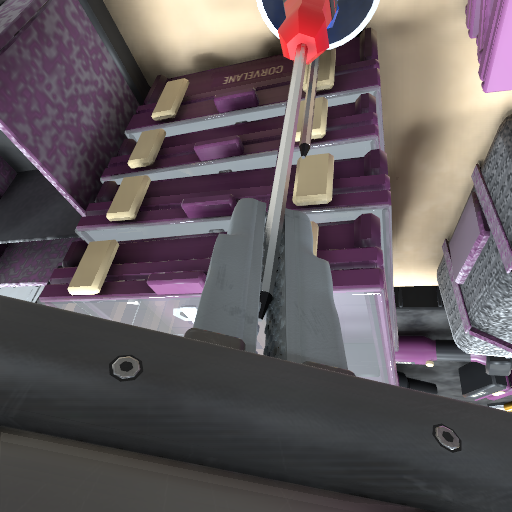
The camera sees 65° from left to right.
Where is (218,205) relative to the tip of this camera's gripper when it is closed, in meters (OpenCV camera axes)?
(-0.031, -0.025, 0.132)

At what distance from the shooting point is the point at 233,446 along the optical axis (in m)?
0.05

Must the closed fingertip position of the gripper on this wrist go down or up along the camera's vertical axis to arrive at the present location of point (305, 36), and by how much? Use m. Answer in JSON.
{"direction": "up", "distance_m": 0.096}

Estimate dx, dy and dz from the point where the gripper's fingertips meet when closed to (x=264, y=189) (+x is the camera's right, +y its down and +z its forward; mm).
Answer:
(2, -38, 146)

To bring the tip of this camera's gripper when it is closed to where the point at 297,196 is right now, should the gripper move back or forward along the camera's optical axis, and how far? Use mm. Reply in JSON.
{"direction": "forward", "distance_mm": 116}

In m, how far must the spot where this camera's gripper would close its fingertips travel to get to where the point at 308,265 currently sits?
0.04

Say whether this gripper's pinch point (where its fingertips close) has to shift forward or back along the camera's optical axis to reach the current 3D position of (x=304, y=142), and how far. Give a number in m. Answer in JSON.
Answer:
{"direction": "forward", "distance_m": 0.064}

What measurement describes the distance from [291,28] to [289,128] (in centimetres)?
7.2

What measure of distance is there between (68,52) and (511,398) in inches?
52.59

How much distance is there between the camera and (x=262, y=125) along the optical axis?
359 millimetres

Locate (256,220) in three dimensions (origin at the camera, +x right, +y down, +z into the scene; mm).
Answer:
(0, -12, 133)

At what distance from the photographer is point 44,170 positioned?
0.33 metres

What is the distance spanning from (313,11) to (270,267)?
15.0 cm

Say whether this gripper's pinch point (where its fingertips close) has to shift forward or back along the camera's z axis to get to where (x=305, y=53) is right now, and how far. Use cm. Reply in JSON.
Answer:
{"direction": "forward", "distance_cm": 4.3}

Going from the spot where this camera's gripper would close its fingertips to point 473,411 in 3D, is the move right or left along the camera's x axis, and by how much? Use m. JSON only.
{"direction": "right", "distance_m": 0.033}

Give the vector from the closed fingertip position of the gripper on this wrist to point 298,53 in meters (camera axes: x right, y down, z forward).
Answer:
(0.016, -0.086, 0.042)

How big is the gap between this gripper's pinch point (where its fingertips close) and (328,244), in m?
0.12

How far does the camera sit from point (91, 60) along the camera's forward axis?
1.290 ft

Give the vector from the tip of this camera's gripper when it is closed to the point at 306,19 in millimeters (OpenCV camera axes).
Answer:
(20, -104, 44)

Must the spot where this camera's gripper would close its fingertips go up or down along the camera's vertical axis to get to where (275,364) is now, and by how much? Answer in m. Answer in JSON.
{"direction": "down", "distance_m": 0.029}
